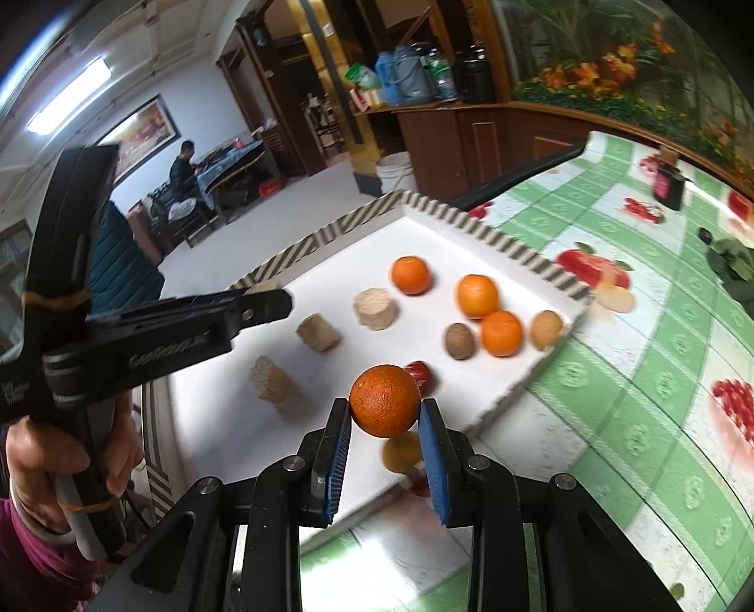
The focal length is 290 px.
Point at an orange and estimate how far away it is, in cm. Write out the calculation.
Location: (386, 398)
Opposite edges: (379, 366), (391, 436)
Apparent size = sqrt((391 - 379)^2 + (436 - 366)^2) = 71 px
Actual size ≈ 3.0 cm
Depth = focal length * actual size / apparent size = 290 * 3.0 / 71 = 12.3 cm
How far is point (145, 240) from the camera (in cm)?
296.4
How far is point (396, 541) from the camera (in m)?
0.135
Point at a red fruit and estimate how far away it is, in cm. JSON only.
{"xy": [587, 266], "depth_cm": 21.7}
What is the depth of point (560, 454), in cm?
13.7
